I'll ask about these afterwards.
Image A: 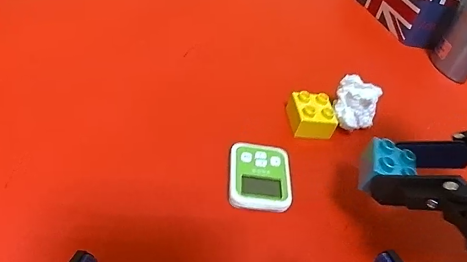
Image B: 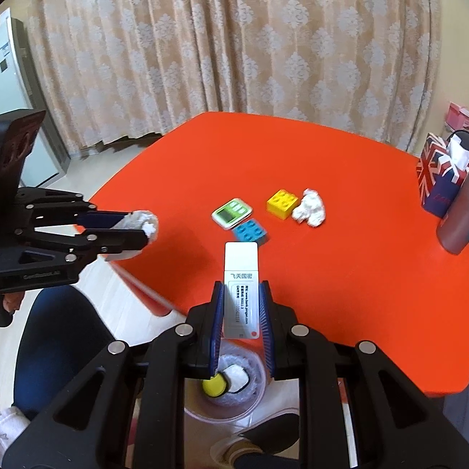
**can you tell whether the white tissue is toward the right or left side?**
Right.

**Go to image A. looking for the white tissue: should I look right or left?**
Right.

